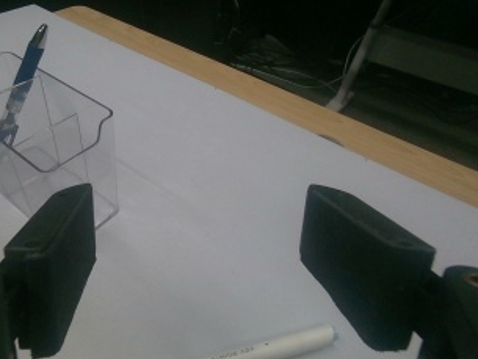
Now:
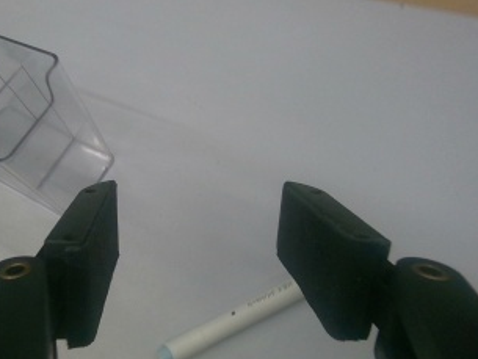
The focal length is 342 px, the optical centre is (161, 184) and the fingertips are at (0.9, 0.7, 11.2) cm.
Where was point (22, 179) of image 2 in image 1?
[32, 204]
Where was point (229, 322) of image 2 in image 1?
out of view
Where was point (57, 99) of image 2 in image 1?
[98, 144]
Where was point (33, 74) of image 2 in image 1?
[83, 122]
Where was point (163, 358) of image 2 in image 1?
out of view
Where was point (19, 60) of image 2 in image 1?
[77, 108]
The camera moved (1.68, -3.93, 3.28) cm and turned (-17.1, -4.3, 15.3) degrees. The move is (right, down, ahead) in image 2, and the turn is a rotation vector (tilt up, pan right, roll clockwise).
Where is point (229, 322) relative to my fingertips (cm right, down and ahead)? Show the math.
In image 1: out of view, so can't triangulate
Depth ≈ 19.0 cm
Right of the camera = (x - centre x) × depth / focal length = (229 - 161) × 19.0 / 342 = 3.8 cm
Down from the camera = (y - centre y) × depth / focal length = (322 - 184) × 19.0 / 342 = 7.7 cm
From the fingertips = (right, down, depth) - fingertips = (3.8, 7.7, 19.0) - (0.9, 0.7, 11.2) = (2.9, 7.0, 7.8) cm
Between the fingers? no
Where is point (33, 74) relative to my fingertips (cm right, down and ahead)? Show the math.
In image 1: (83, 122)
Lens distortion: small
Corrected for the turn = (83, 122) rotated by (17.1, 4.3, -15.3) degrees = (74, 33)
Disparity in x = 74 - 33 = 41 px
Pixels from centre = 74 - 161 = -87 px
Depth = (focal length × move right - pixels from centre × move ahead) / disparity = (342 × 1.68 - (-87) × 3.28) / 41 = (574.56 - (-285.36)) / 41 = 859.92 / 41 = 21.0 cm
Right of the camera = (x - centre x) × depth / focal length = (33 - 161) × 21.0 / 342 = -7.9 cm
Down from the camera = (y - centre y) × depth / focal length = (74 - 184) × 21.0 / 342 = -6.8 cm
From the fingertips = (right, down, depth) - fingertips = (-7.9, -6.8, 21.0) - (0.9, 0.7, 11.2) = (-8.8, -7.5, 9.8) cm
Between the fingers? no
